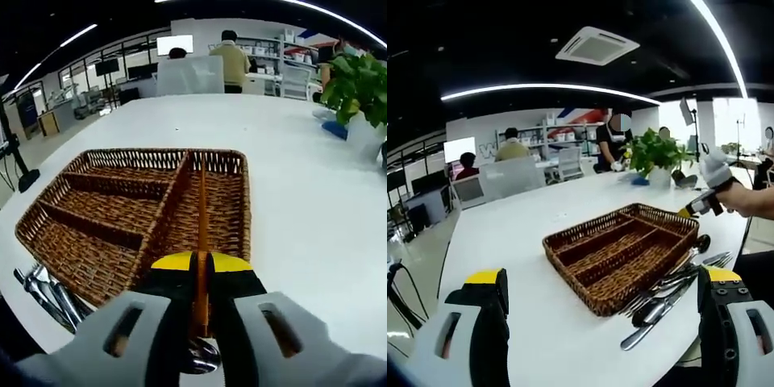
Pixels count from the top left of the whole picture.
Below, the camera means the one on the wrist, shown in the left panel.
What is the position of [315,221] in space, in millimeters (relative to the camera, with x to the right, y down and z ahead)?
(182, 46, 206)

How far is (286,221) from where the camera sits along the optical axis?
0.706 ft

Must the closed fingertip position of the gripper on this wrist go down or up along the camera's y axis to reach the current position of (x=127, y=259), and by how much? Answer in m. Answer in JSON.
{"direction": "down", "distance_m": 0.037}

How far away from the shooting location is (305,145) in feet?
1.217

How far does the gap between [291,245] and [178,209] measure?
162 mm

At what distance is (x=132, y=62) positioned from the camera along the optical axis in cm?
382.1

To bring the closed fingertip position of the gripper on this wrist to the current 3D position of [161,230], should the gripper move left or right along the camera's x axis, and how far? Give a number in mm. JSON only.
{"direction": "left", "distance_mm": 51}

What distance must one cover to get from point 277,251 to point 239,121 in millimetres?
444

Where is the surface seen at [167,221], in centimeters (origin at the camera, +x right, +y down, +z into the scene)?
(-3.2, 3.4, 20.7)

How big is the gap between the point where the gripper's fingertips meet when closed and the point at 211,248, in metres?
0.067

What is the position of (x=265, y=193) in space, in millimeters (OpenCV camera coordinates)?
(117, 2, 259)

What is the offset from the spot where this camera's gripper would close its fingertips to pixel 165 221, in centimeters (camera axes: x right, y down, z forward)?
(-4.8, -1.1, 7.2)

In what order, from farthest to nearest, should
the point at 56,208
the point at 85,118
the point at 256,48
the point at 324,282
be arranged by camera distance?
the point at 85,118 > the point at 256,48 > the point at 56,208 > the point at 324,282

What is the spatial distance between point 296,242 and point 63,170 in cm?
42.7

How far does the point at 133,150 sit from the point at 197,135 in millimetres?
197

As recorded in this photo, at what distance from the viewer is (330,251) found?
16.6cm

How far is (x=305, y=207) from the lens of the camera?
0.747ft

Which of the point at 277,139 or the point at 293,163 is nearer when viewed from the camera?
the point at 293,163

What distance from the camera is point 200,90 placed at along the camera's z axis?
37.62 inches

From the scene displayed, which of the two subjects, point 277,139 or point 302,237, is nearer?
point 302,237

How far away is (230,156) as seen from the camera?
0.269m

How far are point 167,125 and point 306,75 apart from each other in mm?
2801

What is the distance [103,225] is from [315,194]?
328mm

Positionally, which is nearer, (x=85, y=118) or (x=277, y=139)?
(x=277, y=139)

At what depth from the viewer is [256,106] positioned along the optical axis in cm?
63.7

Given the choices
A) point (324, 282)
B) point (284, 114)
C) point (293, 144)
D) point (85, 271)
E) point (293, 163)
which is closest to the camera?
point (324, 282)

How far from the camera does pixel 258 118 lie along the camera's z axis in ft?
1.724
